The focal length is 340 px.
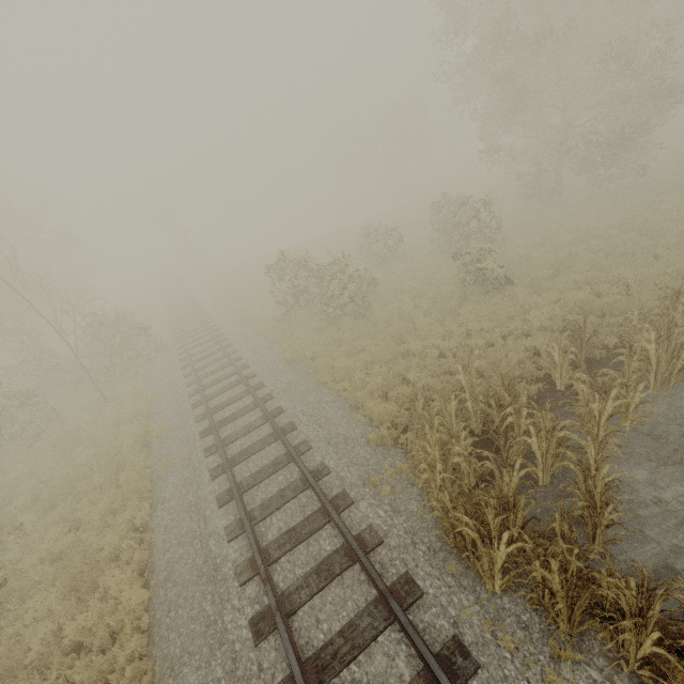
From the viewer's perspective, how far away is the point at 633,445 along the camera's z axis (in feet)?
23.1

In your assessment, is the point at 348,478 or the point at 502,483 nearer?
the point at 502,483

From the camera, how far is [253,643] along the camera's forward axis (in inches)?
205

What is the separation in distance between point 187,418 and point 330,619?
848 centimetres

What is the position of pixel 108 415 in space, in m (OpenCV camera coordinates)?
(-9.93, 3.11, 14.55)

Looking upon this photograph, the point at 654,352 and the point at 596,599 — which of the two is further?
the point at 654,352

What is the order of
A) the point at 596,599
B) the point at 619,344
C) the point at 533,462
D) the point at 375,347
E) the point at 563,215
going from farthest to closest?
the point at 563,215 > the point at 375,347 > the point at 619,344 > the point at 533,462 > the point at 596,599

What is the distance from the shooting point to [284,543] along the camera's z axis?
21.4 ft

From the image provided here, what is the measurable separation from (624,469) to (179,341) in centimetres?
1945

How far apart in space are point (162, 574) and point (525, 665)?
6596 millimetres

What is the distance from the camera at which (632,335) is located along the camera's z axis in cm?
900

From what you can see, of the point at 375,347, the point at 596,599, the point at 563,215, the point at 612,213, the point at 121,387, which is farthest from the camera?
the point at 563,215

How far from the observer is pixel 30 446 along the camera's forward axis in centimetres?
1491

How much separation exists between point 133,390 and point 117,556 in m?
9.32

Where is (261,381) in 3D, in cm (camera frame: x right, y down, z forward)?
(-292, 141, 1238)

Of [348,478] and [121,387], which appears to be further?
[121,387]

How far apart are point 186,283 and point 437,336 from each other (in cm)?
3087

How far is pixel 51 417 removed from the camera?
15219 millimetres

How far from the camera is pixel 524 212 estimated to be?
71.8 feet

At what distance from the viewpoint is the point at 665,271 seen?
37.7 feet

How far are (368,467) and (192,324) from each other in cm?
1727
